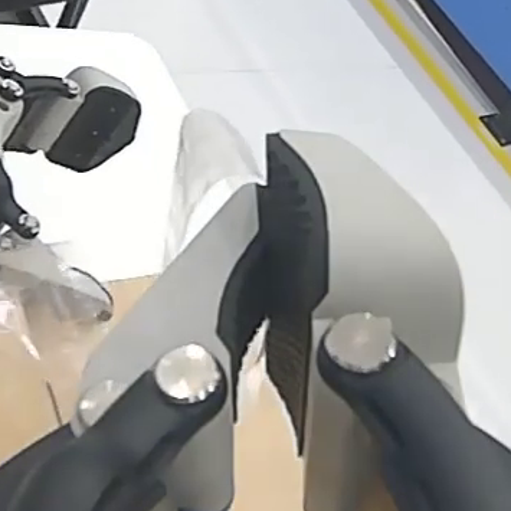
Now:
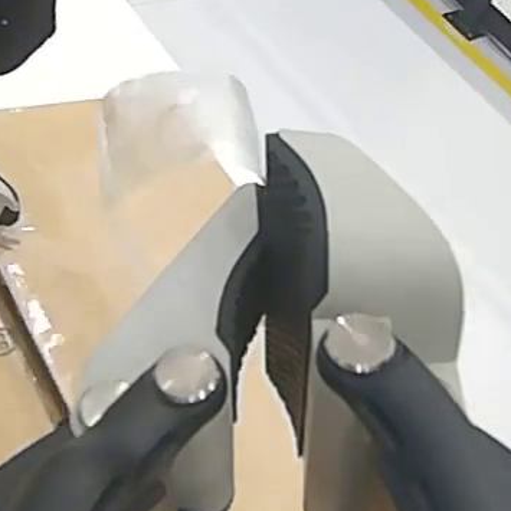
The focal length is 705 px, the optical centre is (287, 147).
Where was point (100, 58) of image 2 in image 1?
[160, 170]
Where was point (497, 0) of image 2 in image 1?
out of view
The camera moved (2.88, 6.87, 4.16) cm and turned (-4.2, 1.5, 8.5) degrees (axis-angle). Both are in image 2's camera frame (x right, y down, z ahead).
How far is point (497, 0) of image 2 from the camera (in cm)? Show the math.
Match in image 1: out of view, so can't triangulate
Estimated depth: about 236.7 cm
